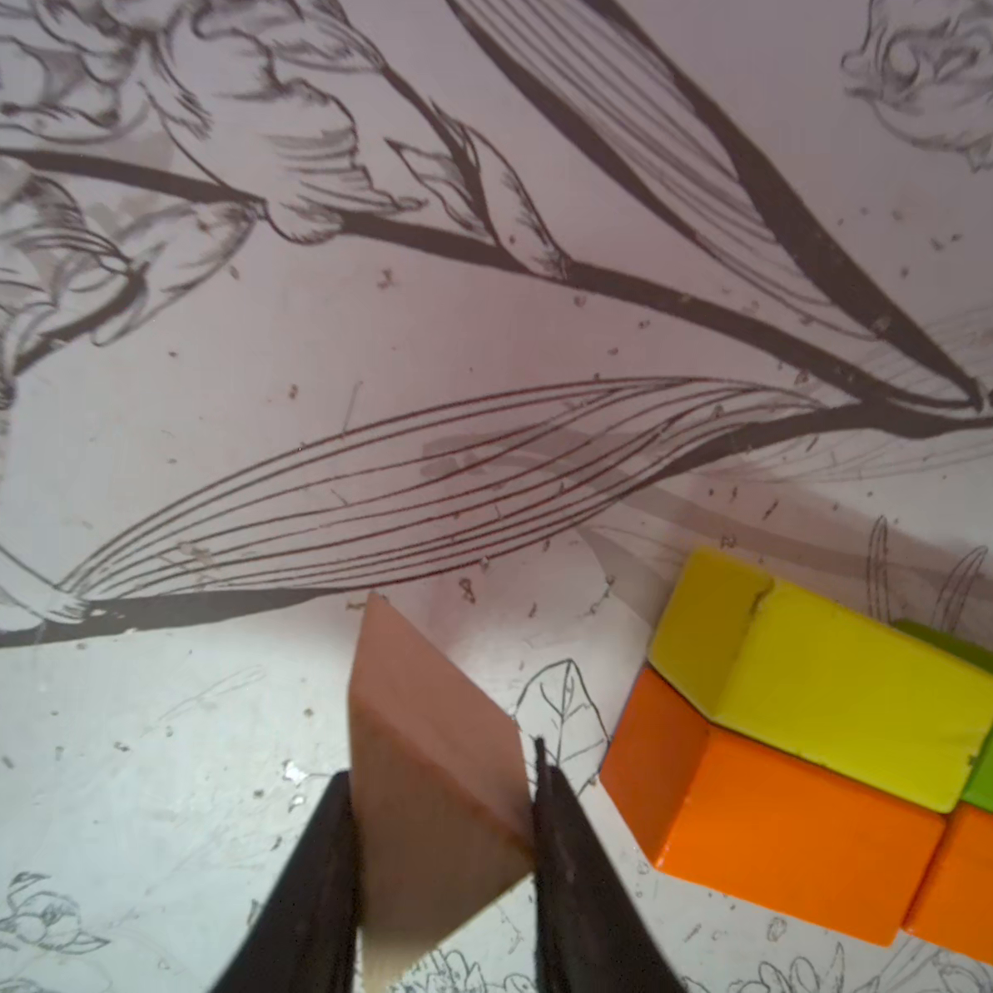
**Question:** To check whether a tray fits between them, you run a ruler from the tan triangle toward the yellow brick at pixel (783, 665). Which way in the picture does it point, left or right?
**Answer:** right

**Question:** If the orange brick at pixel (744, 821) rolls and bumps the tan triangle, does the tan triangle get pushed left or right as the camera sees it?
**Answer:** left

**Question:** If this photo were turned upside down, which would then appear lower in it: the orange brick at pixel (744, 821) or the yellow brick at pixel (783, 665)?
**Answer:** the yellow brick

**Question:** If a loop walks image rows from top to bottom, which of the orange brick at pixel (744, 821) or the yellow brick at pixel (783, 665) does it hit first?
**Answer:** the yellow brick

**Question:** Suppose you trimmed away the left half of the picture. Would most of the yellow brick at pixel (783, 665) remain?
**Answer:** yes

